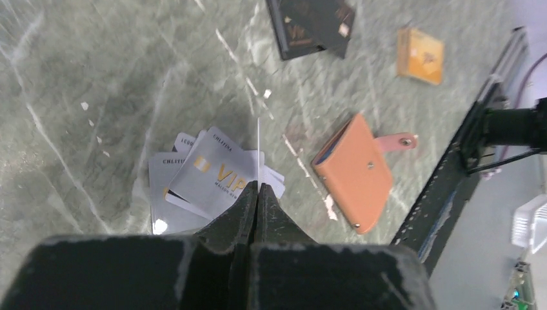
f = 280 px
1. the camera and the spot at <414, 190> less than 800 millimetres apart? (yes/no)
Yes.
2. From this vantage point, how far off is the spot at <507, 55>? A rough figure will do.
About 556 millimetres.
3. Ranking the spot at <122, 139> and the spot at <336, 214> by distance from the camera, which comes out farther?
The spot at <336, 214>.
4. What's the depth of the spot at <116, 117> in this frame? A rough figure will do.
About 168 millimetres.
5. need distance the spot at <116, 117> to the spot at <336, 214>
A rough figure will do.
About 221 millimetres.
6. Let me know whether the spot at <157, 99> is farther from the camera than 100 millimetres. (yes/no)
Yes.
